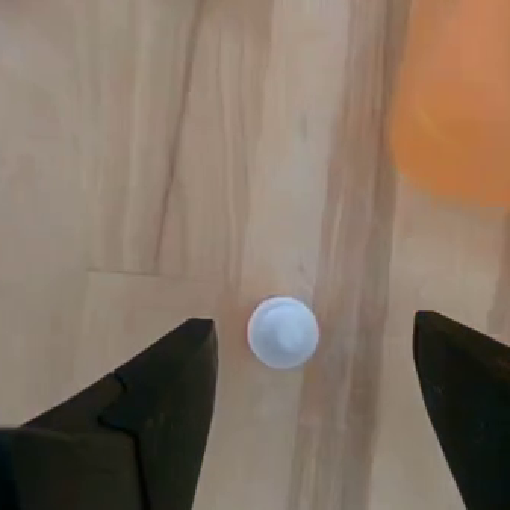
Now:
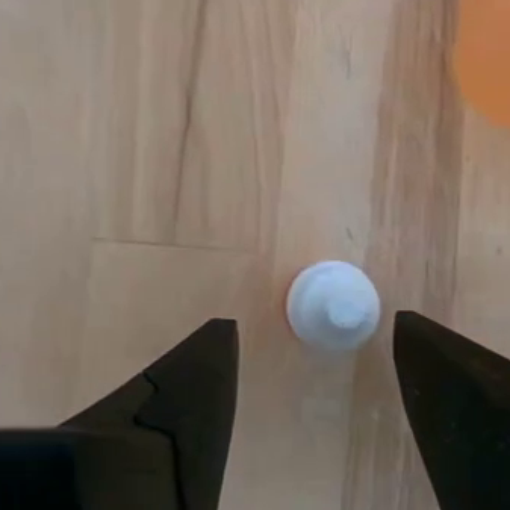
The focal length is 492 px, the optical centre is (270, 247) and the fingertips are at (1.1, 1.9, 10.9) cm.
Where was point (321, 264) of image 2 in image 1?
[276, 298]
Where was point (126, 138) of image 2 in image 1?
[119, 186]
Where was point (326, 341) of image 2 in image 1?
[277, 360]
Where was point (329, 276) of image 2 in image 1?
[281, 308]
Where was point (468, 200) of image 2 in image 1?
[397, 247]
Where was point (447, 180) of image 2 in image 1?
[382, 229]
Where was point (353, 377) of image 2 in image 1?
[300, 390]
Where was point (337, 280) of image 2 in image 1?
[287, 312]
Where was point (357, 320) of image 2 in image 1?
[304, 344]
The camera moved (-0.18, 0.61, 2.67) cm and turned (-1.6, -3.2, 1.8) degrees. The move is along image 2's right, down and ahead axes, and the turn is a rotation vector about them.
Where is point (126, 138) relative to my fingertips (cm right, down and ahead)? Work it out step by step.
Match in image 1: (119, 186)
Lens distortion: small
With the camera's turn undone = (119, 186) rotated by (1.6, 3.2, -1.8) degrees = (146, 177)
Disparity in y = 177 - 138 = 39 px
Pixels from centre = 177 - 247 = -70 px
Depth = (focal length · move down - pixels from centre · move ahead) / disparity = (492 · 0.61 - (-70) · 2.67) / 39 = (300.12 - (-186.9)) / 39 = 487.02 / 39 = 12.5 cm
Right of the camera = (x - centre x) · depth / focal length = (126 - 270) · 12.5 / 492 = -3.7 cm
Down from the camera = (y - centre y) · depth / focal length = (138 - 247) · 12.5 / 492 = -2.8 cm
From the fingertips = (right, down, depth) - fingertips = (-3.7, -2.8, 12.5) - (1.1, 1.9, 10.9) = (-4.8, -4.7, 1.6) cm
If I closed now, would that point be between the fingertips? no
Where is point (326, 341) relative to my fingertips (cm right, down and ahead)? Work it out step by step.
Match in image 1: (277, 360)
Lens distortion: small
With the camera's turn undone = (277, 360) rotated by (1.6, 3.2, -1.8) degrees = (308, 345)
Disparity in x = 308 - 326 = -18 px
Pixels from centre = 308 - 270 = 38 px
Depth = (focal length · move right - pixels from centre · move ahead) / disparity = (492 · (-0.18) - 38 · 2.67) / (-18) = (-88.56 - 101.46) / (-18) = -190.02 / (-18) = 10.6 cm
Right of the camera = (x - centre x) · depth / focal length = (326 - 270) · 10.6 / 492 = 1.2 cm
Down from the camera = (y - centre y) · depth / focal length = (341 - 247) · 10.6 / 492 = 2.0 cm
From the fingertips = (right, down, depth) - fingertips = (1.2, 2.0, 10.6) - (1.1, 1.9, 10.9) = (0.1, 0.1, -0.3) cm
If I closed now, would that point be between the fingertips? yes
